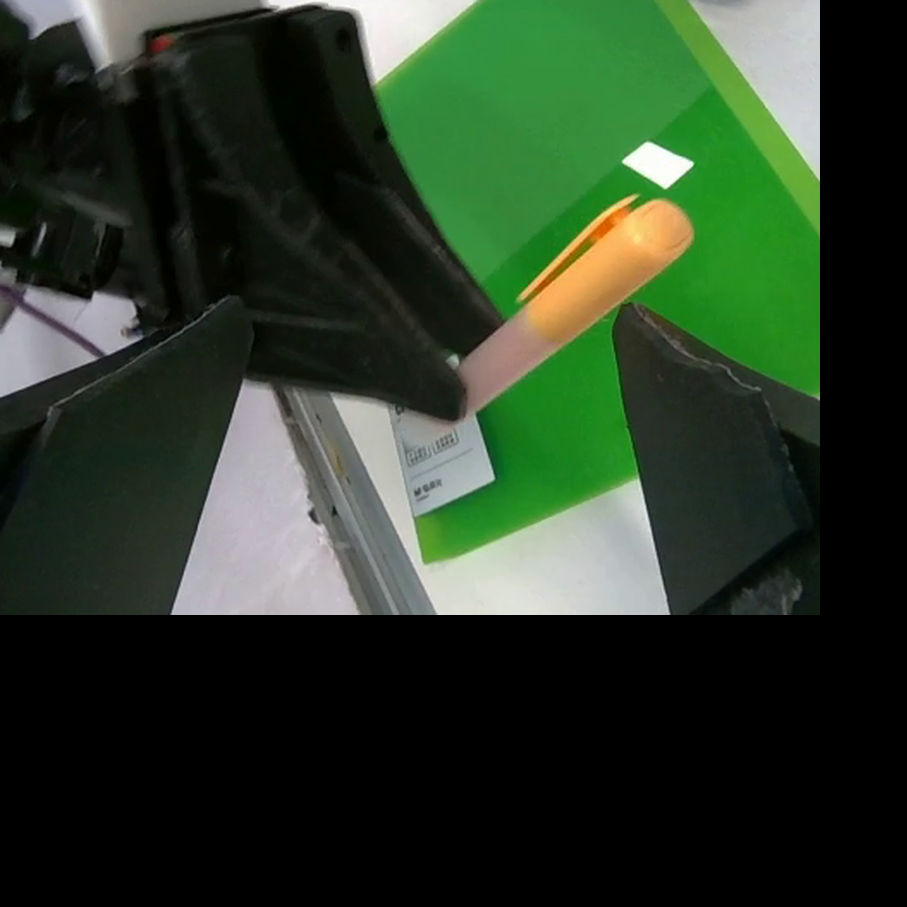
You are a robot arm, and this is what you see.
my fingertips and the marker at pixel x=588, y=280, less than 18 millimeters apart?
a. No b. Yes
a

